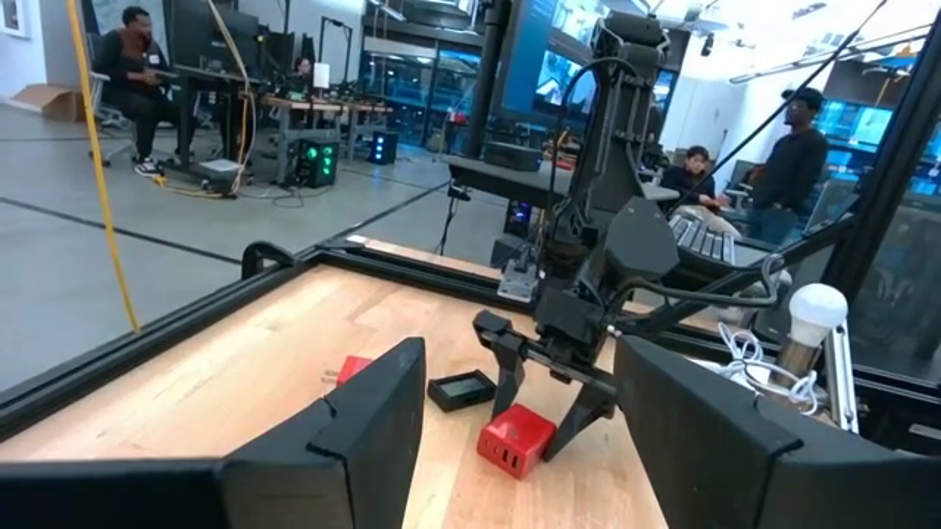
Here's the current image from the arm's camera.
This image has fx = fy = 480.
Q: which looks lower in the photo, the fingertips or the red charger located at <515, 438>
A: the red charger located at <515, 438>
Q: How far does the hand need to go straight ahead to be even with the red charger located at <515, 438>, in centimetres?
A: 22.2
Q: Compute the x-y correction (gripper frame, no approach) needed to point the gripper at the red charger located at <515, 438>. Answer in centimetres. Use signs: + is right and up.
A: (2.3, -20.7)
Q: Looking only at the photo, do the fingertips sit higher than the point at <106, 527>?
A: yes
